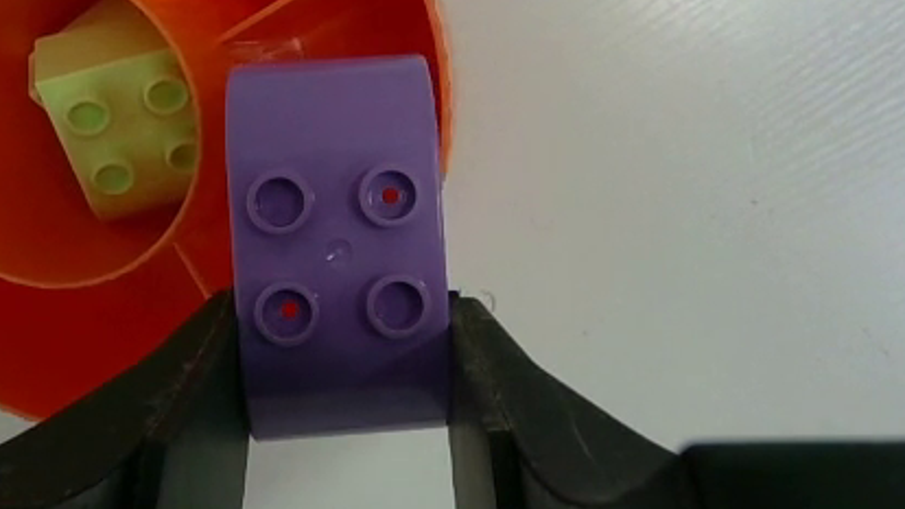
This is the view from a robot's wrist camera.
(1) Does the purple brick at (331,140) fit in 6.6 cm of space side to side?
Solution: Yes.
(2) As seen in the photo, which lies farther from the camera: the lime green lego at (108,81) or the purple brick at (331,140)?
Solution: That would be the lime green lego.
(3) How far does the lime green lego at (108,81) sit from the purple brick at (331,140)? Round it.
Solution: I get 7 cm.
